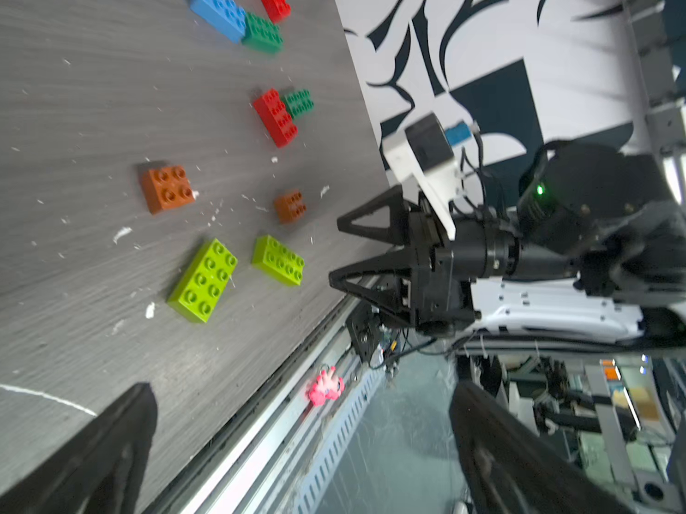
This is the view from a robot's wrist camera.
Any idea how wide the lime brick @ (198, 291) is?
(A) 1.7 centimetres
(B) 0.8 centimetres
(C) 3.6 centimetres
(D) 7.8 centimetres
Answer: (C)
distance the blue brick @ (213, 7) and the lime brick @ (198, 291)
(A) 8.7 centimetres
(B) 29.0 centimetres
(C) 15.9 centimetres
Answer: (B)
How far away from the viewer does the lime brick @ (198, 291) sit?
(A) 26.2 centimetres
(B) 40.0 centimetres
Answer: (A)
